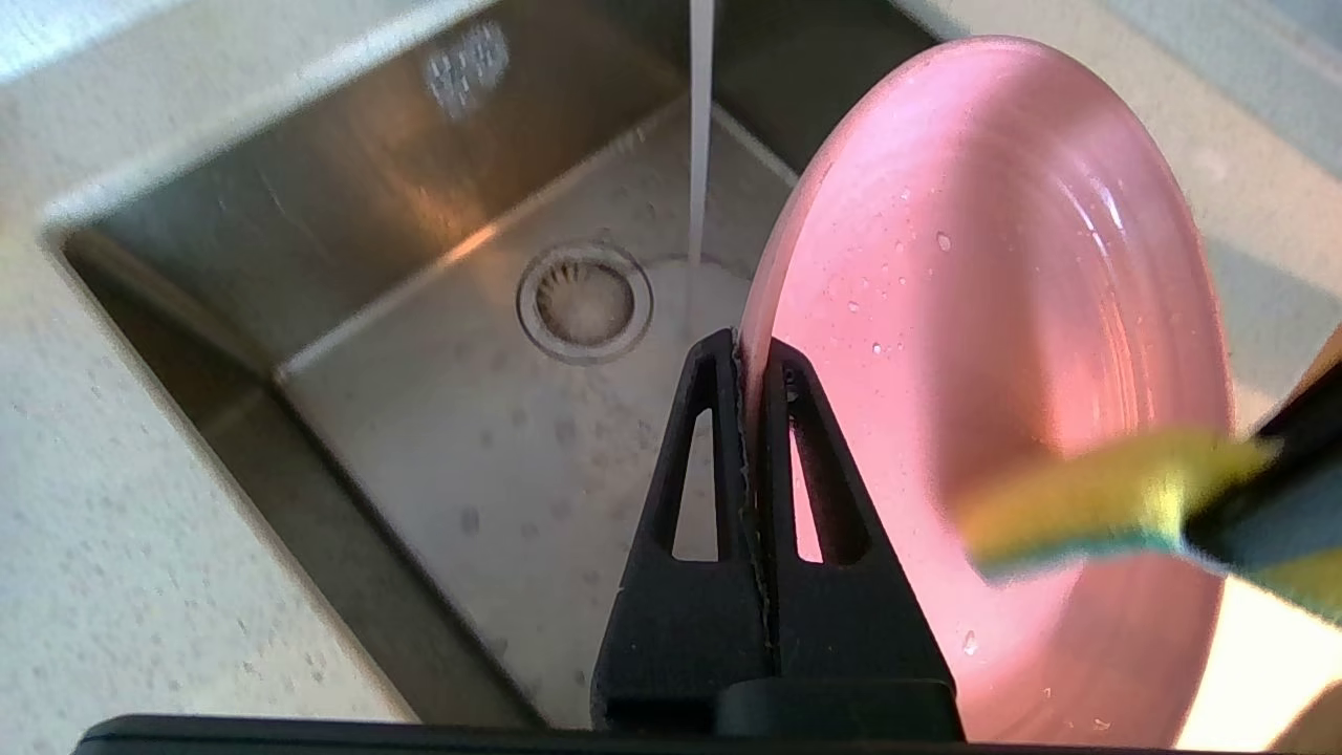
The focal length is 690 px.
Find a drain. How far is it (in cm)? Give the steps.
Position in the image: (584, 292)
Edge pixels: (517, 302), (651, 302)
Size in the image = 651 − 517 = 134 px
Actual size ≈ 11.9 cm
Distance = focal length × actual size ÷ size in the image = 690 × 11.9 ÷ 134 = 61.3 cm
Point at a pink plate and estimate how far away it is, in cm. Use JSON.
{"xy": [986, 289], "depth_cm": 19.4}
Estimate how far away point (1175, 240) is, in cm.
20.1
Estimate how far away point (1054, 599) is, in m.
0.209
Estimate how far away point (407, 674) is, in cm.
31.4
